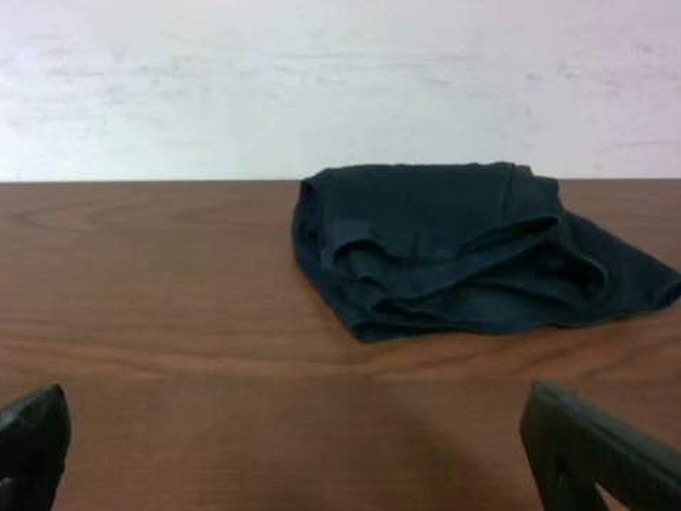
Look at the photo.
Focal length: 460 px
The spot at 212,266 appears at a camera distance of 431 millimetres.
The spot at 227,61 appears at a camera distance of 528 millimetres.
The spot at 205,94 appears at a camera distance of 545 millimetres.
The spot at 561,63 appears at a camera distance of 563 millimetres.
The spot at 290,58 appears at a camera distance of 533 millimetres.
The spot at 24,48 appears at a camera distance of 499 millimetres.
